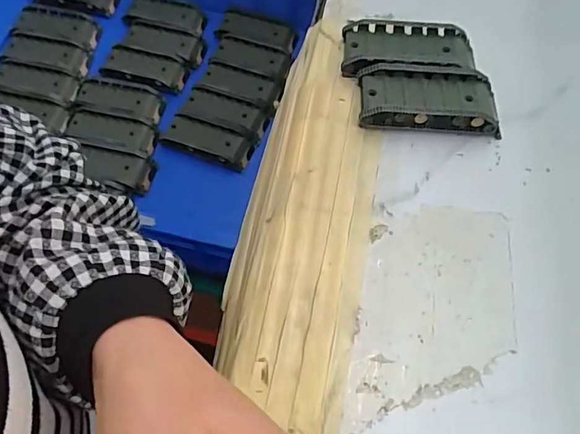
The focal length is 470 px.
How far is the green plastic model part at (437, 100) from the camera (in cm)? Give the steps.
Endpoints: (360, 92), (495, 104)
True size ≈ 9.2 cm
Apparent size = √((495 - 360)² + (104 - 92)²) = 136 px
Distance from the camera = focal length × true size / apparent size = 470 × 9.2 / 136 = 31.8 cm
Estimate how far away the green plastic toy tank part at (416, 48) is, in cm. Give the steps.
Endpoints: (344, 49), (468, 41)
True size ≈ 9.0 cm
Apparent size = √((468 - 344)² + (49 - 41)²) = 124 px
Distance from the camera = focal length × true size / apparent size = 470 × 9.0 / 124 = 34.1 cm
